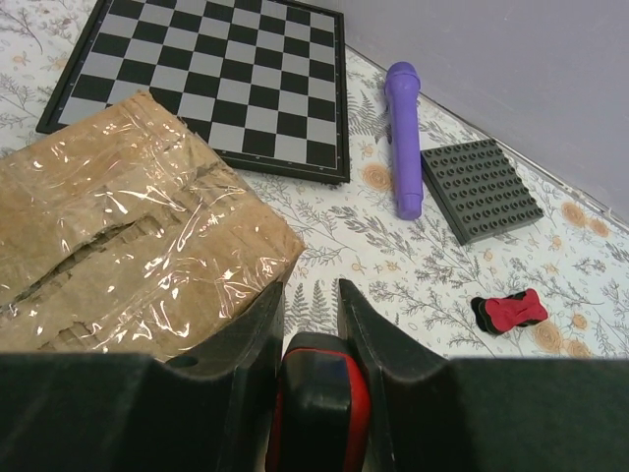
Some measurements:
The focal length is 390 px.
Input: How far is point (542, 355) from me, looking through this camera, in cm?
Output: about 41.2 centimeters
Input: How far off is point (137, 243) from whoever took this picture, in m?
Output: about 0.131 meters
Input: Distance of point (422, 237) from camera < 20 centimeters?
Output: no
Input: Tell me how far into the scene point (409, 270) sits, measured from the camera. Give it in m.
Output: about 0.421 meters
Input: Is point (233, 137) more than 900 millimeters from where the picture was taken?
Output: no
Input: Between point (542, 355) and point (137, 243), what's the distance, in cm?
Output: about 43.3 centimeters
